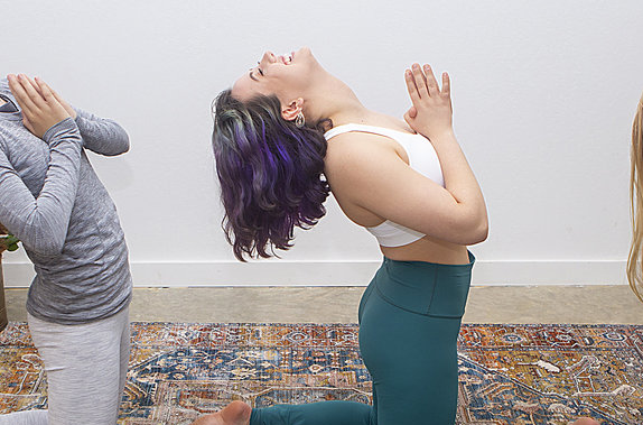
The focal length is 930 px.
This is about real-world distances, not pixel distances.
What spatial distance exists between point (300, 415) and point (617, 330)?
4.32 feet

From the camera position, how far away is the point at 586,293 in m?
3.55

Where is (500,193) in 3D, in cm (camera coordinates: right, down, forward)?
(69, -7, 357)

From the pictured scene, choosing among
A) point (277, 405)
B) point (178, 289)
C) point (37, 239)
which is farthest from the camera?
point (178, 289)

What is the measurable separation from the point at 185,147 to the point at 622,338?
170cm

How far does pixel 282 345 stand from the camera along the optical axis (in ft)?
9.92

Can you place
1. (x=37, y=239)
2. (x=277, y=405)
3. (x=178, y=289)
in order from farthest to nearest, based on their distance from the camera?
(x=178, y=289)
(x=277, y=405)
(x=37, y=239)

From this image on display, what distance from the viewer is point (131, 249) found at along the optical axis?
11.8ft

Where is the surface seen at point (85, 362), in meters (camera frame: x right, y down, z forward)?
(-0.52, 0.33, 2.02)

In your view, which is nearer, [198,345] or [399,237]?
[399,237]

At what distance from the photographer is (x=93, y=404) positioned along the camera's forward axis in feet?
6.68

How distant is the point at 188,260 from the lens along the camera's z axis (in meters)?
3.60

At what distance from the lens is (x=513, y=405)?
8.75 feet

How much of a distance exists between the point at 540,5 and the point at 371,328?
1.80 m

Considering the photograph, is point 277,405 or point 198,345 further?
point 198,345

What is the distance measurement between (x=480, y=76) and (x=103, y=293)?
1878mm

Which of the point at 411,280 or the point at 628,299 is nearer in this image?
the point at 411,280

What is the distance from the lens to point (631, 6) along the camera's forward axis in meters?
3.36

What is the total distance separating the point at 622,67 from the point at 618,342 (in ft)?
3.39

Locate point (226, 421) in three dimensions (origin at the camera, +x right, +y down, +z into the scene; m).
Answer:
(-0.25, 0.55, 2.43)

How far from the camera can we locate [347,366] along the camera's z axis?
2.89 metres

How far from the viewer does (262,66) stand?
197cm

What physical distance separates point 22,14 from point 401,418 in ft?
6.96
